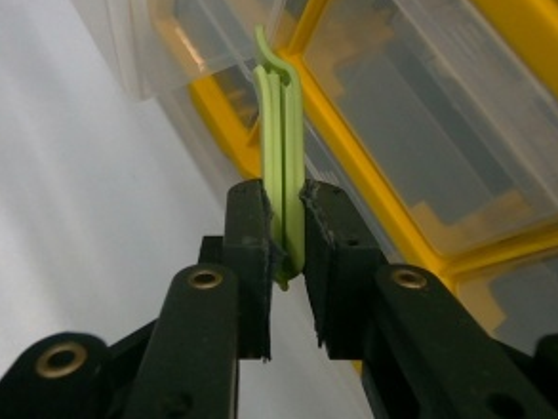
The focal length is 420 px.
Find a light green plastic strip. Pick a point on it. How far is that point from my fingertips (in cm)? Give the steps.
Where the fingertips would meet: at (281, 214), depth ≈ 11.2 cm
Light green plastic strip: at (275, 79), depth ≈ 8.6 cm
Ahead = object depth − fingertip depth = 8.6 − 11.2 = -2.6 cm
Right of the fingertips ≈ -0.3 cm
Down from the fingertips ≈ -3.0 cm
Straight-line distance = √(ahead² + right² + down²) = √((-2.6)² + (-0.3)² + (-3.0)²) = 4.0 cm
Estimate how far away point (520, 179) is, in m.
0.13
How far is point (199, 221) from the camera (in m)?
0.29
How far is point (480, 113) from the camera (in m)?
0.13
